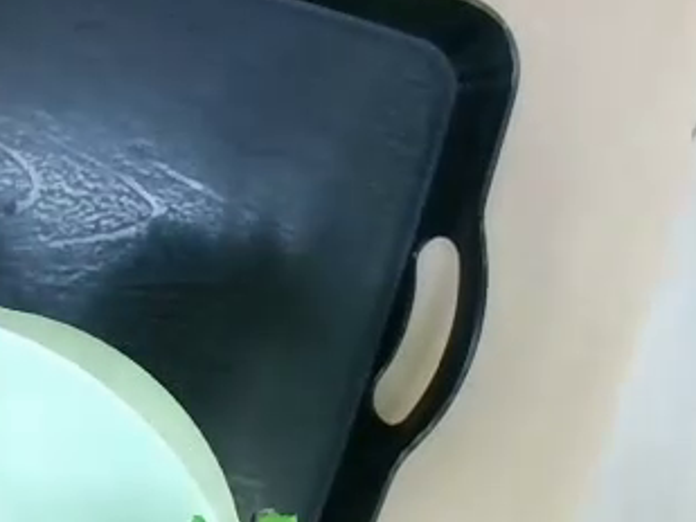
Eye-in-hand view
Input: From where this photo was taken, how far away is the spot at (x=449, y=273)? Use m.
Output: Roughly 0.365 meters
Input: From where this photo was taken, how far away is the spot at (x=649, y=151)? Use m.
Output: Roughly 0.380 meters
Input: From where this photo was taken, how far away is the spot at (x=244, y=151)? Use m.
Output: Roughly 0.353 meters
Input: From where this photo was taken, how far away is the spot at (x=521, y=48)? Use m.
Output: Roughly 0.365 meters
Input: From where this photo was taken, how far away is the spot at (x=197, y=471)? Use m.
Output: Roughly 0.137 meters
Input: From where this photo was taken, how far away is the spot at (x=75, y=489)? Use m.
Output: Roughly 0.153 meters
